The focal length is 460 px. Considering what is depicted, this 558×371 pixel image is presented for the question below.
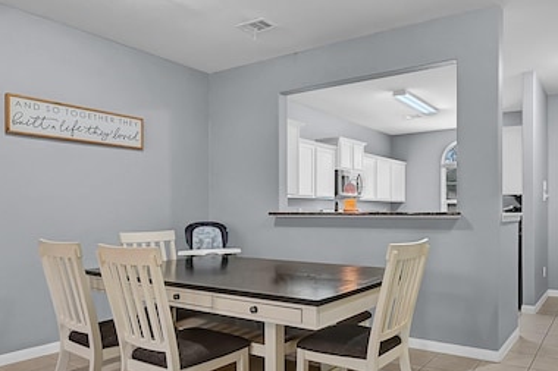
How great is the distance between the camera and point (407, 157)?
8.40m

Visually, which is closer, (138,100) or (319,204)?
(138,100)

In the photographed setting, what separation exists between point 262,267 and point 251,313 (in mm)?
895

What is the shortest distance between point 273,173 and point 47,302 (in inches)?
88.4

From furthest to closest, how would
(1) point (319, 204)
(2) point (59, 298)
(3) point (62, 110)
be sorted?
(1) point (319, 204)
(3) point (62, 110)
(2) point (59, 298)

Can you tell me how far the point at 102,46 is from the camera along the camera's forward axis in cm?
442

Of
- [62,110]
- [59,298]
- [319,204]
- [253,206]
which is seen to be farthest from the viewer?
[319,204]

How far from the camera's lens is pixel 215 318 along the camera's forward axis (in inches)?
117

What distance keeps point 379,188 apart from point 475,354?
4.57 m

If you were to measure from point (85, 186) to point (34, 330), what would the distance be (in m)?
1.22

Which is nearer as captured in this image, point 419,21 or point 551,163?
point 419,21

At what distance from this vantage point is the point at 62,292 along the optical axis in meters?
2.59

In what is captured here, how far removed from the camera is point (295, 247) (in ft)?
14.5

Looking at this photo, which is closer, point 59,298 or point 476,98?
point 59,298

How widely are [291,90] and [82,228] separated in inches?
89.1

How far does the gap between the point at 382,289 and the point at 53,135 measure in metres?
3.12

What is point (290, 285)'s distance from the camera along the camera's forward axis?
2.30 meters

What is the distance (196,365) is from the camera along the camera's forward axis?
6.97 feet

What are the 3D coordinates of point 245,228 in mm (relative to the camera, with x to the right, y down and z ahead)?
(-326, 462, 4911)

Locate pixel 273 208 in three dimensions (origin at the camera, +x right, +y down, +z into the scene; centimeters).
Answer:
(-3, 25, 472)

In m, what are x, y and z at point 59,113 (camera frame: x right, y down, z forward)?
(-1.73, -0.56, 4.07)

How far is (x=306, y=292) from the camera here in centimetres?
209

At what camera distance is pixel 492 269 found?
3197mm
